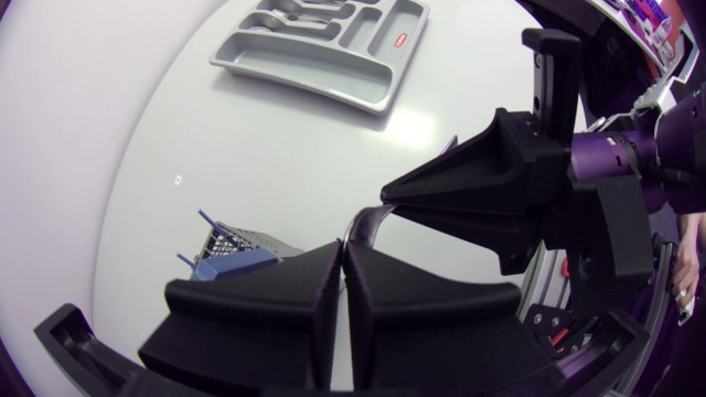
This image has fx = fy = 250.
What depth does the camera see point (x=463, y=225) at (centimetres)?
Roughly 11.6 centimetres.

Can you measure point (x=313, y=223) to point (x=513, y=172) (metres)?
Roughly 0.290 metres.

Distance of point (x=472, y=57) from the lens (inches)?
Roughly 14.9 inches.

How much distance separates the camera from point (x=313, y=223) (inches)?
Roughly 13.7 inches.

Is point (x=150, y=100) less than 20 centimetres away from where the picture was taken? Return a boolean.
False

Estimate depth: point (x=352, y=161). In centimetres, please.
Roughly 36.1 centimetres.

